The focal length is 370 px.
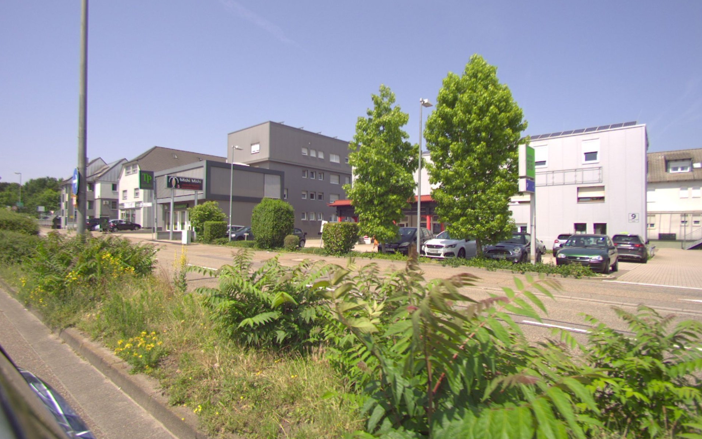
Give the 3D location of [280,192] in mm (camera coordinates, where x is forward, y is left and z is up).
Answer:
(42739, 8269, 3041)

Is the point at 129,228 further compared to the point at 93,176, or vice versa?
the point at 93,176

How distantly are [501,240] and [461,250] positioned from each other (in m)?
2.55

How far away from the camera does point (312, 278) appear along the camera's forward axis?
11.7 m

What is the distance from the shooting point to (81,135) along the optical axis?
307 inches

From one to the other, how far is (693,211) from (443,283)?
45.3 meters

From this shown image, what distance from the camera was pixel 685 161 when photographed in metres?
42.1

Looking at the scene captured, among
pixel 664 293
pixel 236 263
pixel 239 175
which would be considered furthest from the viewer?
pixel 239 175

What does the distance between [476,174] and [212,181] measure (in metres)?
29.6

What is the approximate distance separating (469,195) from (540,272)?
3.44 meters

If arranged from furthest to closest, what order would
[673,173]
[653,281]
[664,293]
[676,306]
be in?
[673,173], [653,281], [664,293], [676,306]

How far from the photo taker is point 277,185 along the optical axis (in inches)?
1673

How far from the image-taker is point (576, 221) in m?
28.8

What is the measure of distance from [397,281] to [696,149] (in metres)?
54.0

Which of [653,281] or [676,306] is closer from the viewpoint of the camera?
[676,306]

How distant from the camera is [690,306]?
7.94 meters

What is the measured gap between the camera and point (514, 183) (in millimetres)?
13263

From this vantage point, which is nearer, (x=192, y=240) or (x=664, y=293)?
(x=664, y=293)

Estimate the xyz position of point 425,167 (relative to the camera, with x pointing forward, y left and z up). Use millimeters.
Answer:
(14506, -2934, 1997)

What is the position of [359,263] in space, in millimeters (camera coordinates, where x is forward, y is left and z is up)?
(16124, -381, -1864)

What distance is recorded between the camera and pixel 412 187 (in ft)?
55.2

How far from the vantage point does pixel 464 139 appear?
45.0ft

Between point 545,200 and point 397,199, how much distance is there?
64.7ft
